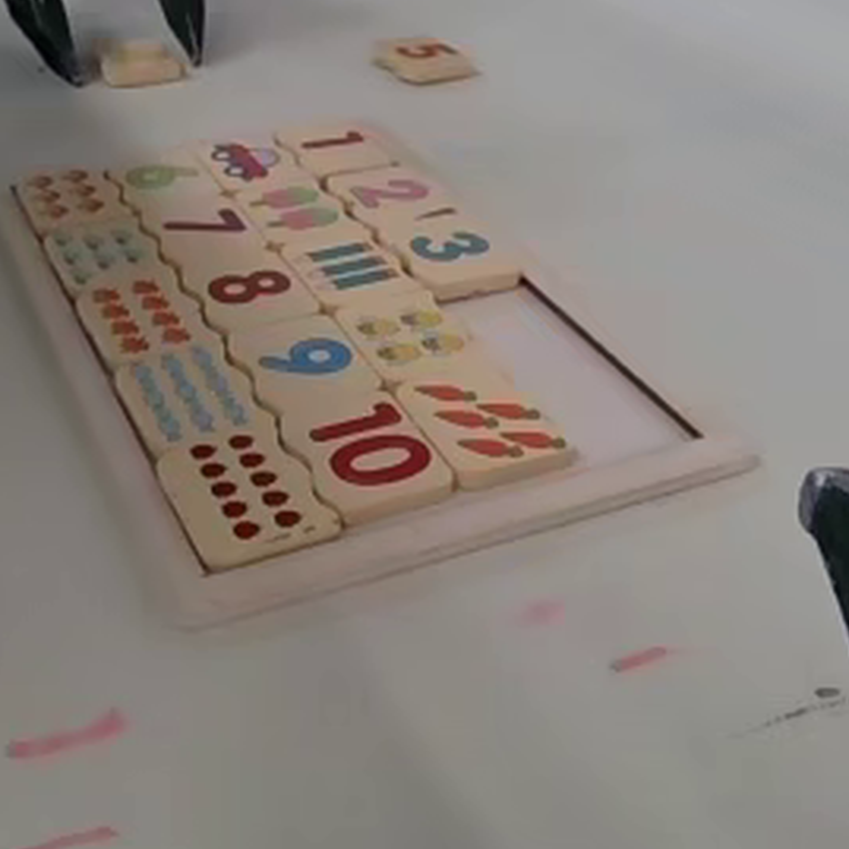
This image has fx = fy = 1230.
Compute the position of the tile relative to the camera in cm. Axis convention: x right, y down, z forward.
(-0.3, 1.2, 24.9)
